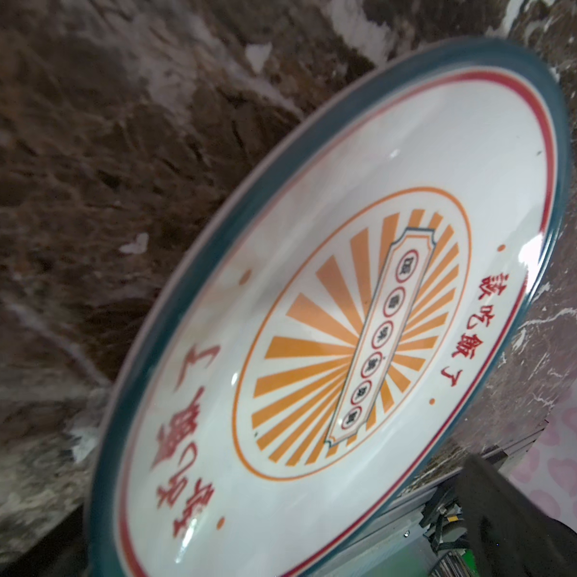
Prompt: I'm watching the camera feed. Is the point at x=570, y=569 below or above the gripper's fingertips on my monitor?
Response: Below.

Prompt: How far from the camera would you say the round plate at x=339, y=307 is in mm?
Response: 113 mm.

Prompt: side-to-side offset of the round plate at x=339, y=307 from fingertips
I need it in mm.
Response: Right: 12 mm.

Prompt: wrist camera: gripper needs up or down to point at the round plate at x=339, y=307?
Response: Up.

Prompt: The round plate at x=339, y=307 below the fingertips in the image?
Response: No.

